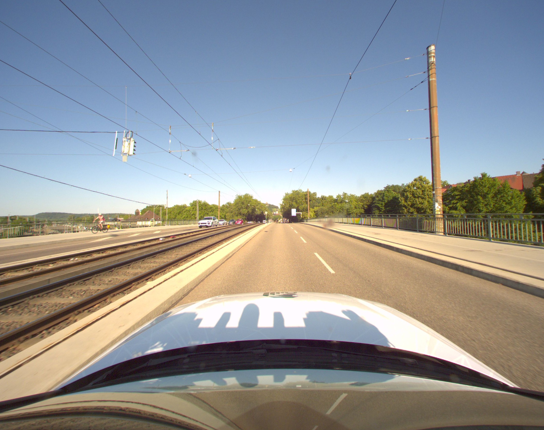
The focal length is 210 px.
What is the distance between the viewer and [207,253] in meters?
7.41

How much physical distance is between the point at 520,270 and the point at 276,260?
596 cm

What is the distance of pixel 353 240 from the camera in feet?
38.0

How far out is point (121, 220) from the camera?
2730 centimetres

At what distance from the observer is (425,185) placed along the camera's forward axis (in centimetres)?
4791

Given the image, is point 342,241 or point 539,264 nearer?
point 539,264

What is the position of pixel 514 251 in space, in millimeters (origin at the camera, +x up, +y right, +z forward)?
(-1160, 7856, 6554)

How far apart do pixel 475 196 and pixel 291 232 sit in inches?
1430

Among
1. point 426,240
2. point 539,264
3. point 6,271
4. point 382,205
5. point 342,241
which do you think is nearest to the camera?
point 539,264

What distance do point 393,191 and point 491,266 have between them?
64325 millimetres

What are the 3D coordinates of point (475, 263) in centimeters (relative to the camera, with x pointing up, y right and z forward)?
(-124, 531, 531)

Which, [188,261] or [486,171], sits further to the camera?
[486,171]

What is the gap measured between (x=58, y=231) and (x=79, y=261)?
17.4 meters

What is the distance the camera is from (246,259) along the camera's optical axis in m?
7.11

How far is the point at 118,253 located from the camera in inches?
325

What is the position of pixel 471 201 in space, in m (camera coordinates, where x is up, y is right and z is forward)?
(2.12, 31.64, 32.12)

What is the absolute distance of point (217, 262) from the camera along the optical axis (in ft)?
20.5

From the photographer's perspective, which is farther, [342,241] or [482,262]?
[342,241]

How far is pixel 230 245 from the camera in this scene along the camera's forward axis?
923cm

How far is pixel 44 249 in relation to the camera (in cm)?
1228

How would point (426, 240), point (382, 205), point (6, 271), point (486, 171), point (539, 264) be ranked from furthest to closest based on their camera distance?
point (382, 205)
point (486, 171)
point (426, 240)
point (6, 271)
point (539, 264)

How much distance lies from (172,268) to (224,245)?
11.0 feet

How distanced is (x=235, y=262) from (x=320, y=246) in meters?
4.46
